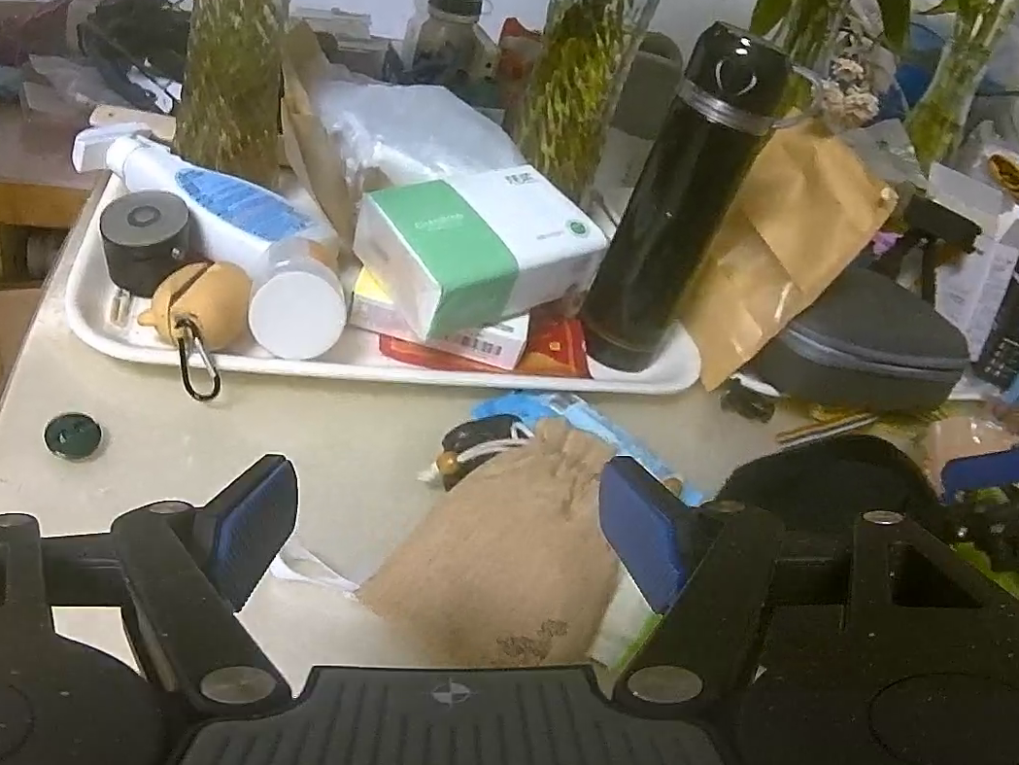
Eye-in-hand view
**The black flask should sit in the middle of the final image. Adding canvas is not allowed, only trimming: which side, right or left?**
Left.

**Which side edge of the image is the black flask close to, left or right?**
Right.

